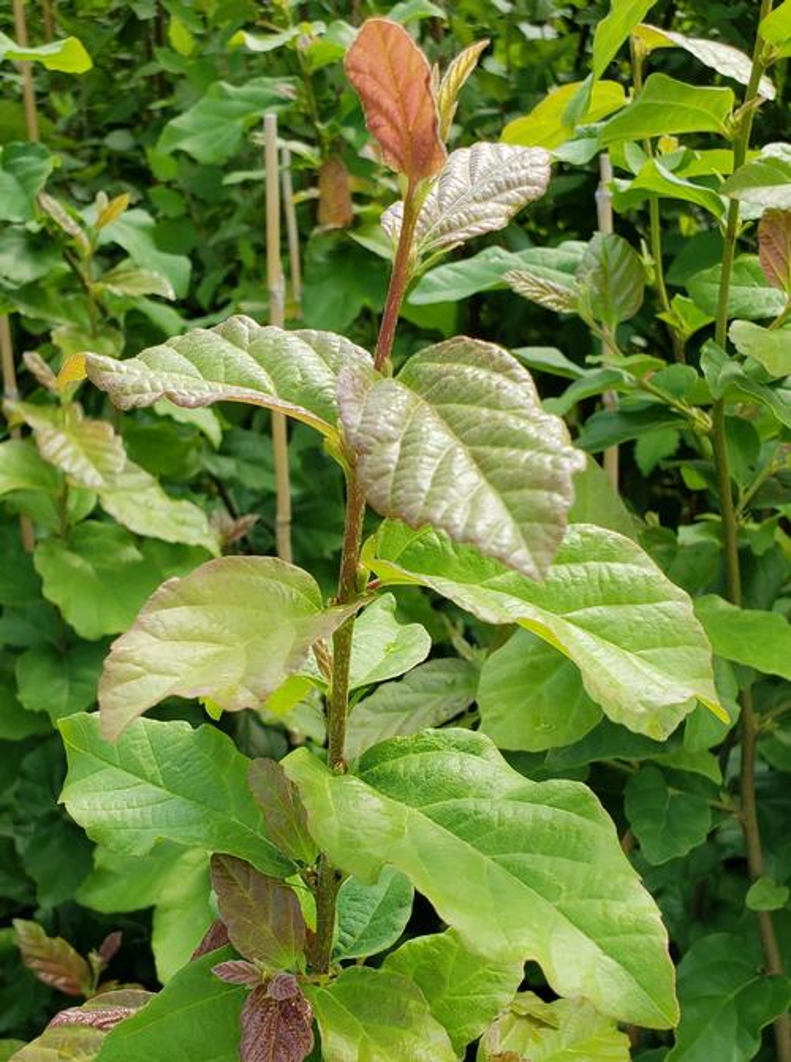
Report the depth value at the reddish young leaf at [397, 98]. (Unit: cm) Close to 52.4 cm.
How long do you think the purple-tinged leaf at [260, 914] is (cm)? around 4.2 cm
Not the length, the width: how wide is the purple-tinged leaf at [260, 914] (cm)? roughly 2.3 cm
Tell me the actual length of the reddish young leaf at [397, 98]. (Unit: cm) It comes to about 4.5 cm.
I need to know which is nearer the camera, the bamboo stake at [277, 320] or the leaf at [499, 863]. The leaf is closer to the camera.
